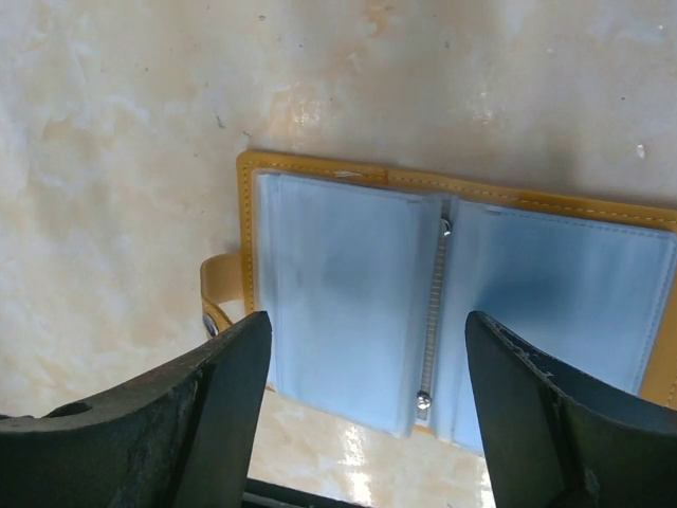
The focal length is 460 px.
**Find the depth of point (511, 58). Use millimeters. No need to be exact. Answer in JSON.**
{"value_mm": 127}

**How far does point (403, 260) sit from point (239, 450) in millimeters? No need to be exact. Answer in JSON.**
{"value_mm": 74}

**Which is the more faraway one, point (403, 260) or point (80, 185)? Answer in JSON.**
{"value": "point (80, 185)"}

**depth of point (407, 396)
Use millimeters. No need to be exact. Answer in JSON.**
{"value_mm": 167}

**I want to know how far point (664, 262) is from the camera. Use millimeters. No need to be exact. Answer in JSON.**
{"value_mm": 115}

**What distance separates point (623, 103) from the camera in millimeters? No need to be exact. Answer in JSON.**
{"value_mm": 119}

